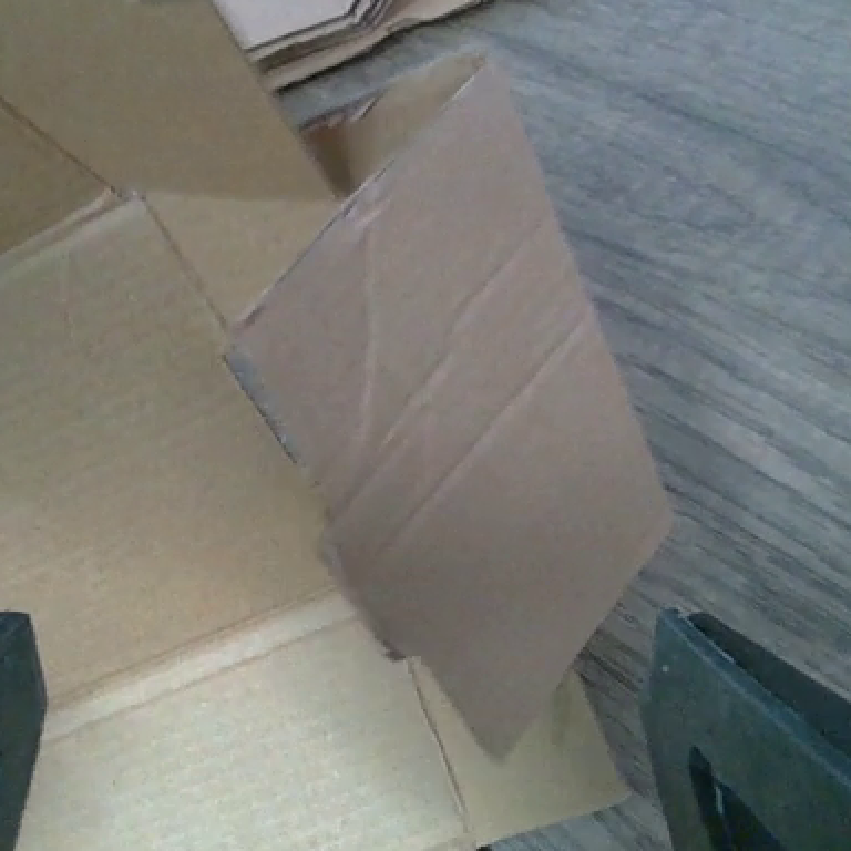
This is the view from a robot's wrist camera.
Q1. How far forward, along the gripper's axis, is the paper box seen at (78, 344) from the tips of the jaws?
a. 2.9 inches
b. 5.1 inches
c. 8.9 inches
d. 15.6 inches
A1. a

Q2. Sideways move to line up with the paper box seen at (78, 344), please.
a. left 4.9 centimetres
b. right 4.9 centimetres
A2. a

